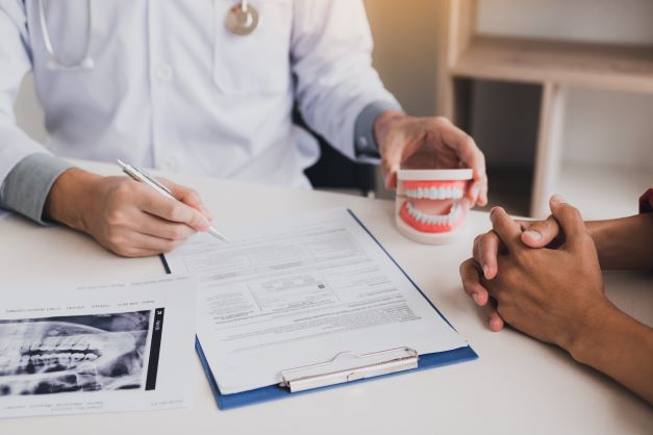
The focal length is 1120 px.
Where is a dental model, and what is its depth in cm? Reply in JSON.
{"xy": [431, 204], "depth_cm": 118.7}
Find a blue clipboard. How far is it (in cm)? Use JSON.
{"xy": [285, 393], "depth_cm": 93.5}
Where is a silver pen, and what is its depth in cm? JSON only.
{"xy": [158, 188], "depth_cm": 115.0}
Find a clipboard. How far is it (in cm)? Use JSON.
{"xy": [335, 365], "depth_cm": 95.5}
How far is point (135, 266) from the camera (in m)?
1.127
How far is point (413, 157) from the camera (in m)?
1.328
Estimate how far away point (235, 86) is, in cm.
148.8
